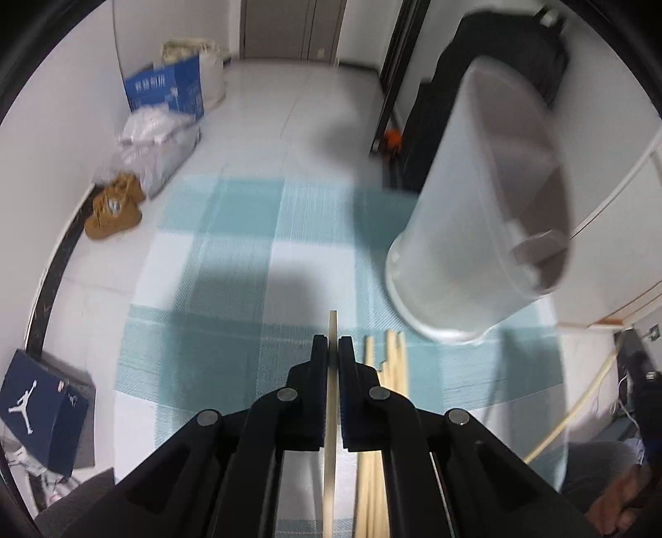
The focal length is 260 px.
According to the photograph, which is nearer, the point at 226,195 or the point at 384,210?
the point at 226,195

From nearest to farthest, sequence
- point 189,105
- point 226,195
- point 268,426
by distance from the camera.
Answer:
point 268,426, point 226,195, point 189,105

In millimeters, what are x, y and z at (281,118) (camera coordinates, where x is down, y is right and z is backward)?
(-784, -235, -1026)

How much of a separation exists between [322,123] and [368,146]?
0.26 m

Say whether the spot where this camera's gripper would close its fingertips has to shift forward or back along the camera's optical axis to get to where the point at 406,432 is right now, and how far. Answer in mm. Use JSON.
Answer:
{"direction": "back", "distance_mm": 72}

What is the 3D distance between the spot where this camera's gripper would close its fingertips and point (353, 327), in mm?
64

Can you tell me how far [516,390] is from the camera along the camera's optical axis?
18.1 cm

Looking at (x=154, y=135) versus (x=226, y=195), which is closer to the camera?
(x=226, y=195)

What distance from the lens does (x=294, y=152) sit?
35.60 inches

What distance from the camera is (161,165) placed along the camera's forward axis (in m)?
0.67

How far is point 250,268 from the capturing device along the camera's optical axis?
0.20 m

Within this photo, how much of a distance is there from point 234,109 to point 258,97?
7.41 inches

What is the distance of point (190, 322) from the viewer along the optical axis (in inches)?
6.70

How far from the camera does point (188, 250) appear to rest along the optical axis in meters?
0.20

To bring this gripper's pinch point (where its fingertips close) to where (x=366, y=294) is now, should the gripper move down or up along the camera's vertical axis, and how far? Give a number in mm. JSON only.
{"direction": "up", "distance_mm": 25}

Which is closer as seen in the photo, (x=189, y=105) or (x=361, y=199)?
(x=361, y=199)

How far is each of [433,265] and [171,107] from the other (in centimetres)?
119.0

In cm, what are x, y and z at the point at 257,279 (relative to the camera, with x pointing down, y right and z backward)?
(-0.2, -5.8, -19.6)

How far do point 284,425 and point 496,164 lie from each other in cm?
15.1

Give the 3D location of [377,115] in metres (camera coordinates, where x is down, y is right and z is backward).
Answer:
(-0.922, 0.257, -1.175)

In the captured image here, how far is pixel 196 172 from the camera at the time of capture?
2.589 ft

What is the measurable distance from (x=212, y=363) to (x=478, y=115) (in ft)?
0.71

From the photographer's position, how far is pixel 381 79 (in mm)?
1484

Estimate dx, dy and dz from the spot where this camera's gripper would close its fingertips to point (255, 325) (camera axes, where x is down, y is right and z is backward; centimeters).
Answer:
(-0.3, -5.5, -4.9)

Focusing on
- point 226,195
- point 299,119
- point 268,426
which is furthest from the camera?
point 299,119

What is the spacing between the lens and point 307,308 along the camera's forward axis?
0.19m

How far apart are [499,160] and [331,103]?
1427 millimetres
